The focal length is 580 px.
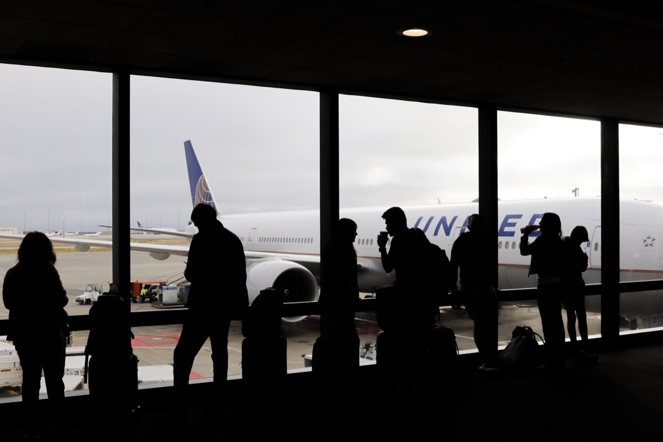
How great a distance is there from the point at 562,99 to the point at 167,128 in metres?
3.56

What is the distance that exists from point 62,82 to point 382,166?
5.51 metres

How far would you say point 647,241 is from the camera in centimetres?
736

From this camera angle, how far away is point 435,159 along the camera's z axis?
8609mm

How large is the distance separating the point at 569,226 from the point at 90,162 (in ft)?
21.6

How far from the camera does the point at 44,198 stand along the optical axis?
4422mm

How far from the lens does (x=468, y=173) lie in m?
5.64

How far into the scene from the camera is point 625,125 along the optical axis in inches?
253

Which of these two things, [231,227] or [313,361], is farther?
[231,227]

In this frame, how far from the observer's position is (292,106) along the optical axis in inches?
196

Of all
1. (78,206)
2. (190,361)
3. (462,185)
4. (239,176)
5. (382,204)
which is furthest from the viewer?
(382,204)

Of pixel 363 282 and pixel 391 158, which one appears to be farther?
pixel 363 282

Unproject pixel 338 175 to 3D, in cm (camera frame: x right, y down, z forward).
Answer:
(6, -37, 478)

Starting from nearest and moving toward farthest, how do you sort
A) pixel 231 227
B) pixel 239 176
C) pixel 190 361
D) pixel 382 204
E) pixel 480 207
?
pixel 190 361 < pixel 480 207 < pixel 239 176 < pixel 382 204 < pixel 231 227

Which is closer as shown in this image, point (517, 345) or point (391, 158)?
point (517, 345)

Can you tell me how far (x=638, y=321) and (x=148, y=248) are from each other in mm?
7147

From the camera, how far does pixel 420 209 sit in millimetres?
10633

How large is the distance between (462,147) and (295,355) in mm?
3651

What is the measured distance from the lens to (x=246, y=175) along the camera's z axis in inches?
293

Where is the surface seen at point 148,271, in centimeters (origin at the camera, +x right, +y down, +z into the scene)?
(-584, 159, 1859)

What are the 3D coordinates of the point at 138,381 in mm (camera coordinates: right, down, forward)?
(-1345, 1118, 4062)

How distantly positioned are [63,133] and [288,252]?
8.11 m

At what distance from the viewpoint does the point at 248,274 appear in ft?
24.0
